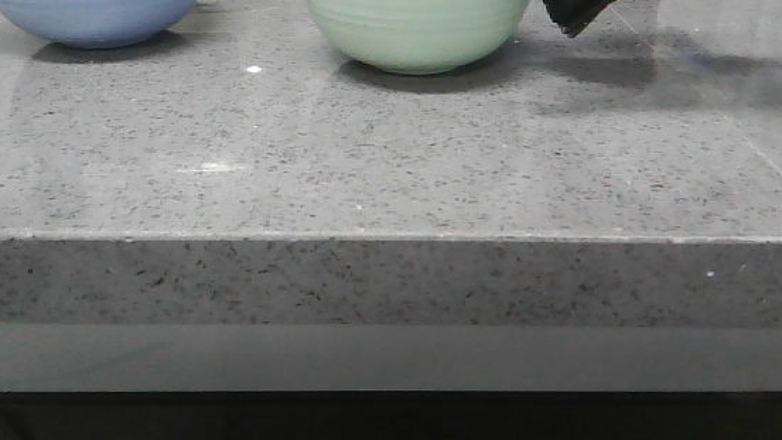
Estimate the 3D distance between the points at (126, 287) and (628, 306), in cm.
18.3
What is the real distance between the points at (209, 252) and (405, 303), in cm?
7.2
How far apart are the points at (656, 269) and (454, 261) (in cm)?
7.3
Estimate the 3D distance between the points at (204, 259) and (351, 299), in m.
0.055
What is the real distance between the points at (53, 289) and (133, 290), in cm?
2.9
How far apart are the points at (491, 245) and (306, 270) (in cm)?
6.7
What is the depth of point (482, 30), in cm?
34.6
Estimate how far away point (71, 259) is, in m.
0.247
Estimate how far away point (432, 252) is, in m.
0.244
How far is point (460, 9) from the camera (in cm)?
33.1
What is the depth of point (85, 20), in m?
0.381
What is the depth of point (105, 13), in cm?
38.1
